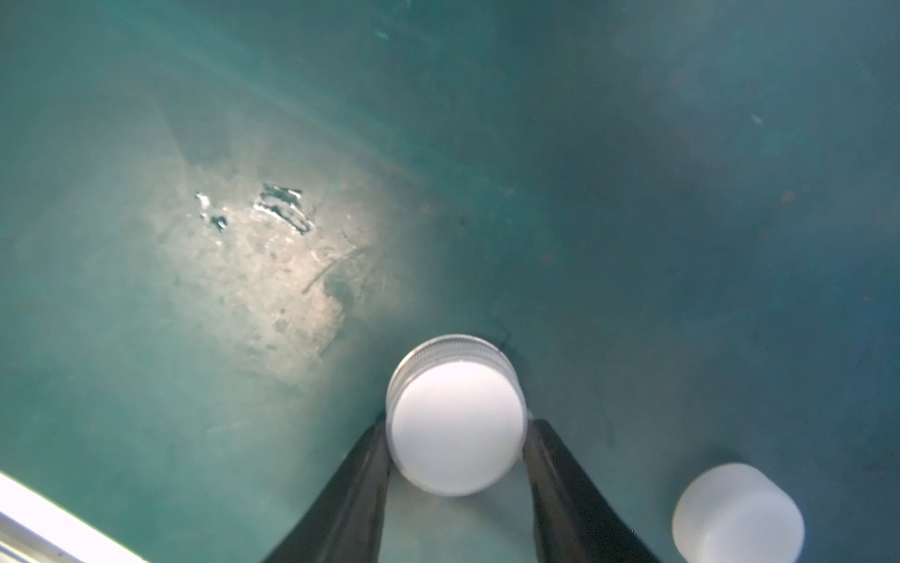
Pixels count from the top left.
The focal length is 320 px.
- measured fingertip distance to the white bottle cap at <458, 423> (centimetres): 1.5
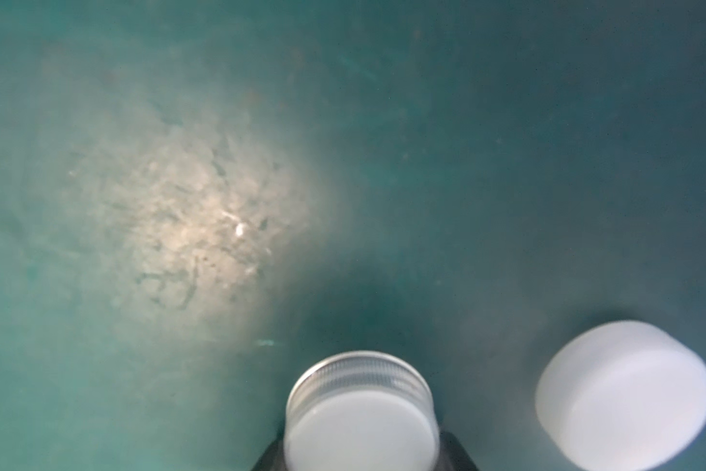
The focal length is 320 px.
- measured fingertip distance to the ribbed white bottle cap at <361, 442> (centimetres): 2.1
